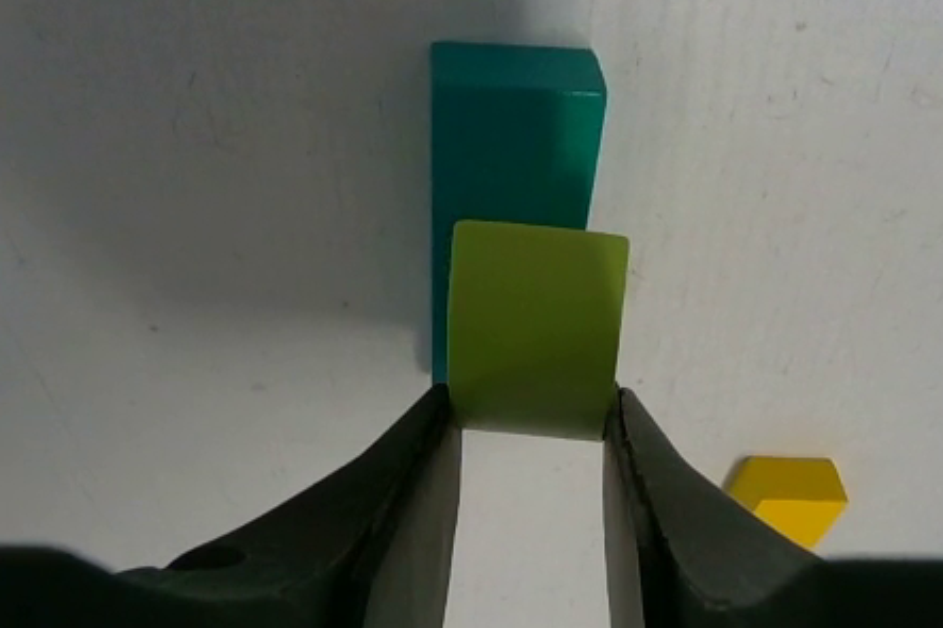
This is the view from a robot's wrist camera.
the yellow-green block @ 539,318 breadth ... 25mm
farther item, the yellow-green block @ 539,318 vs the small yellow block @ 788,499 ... The small yellow block
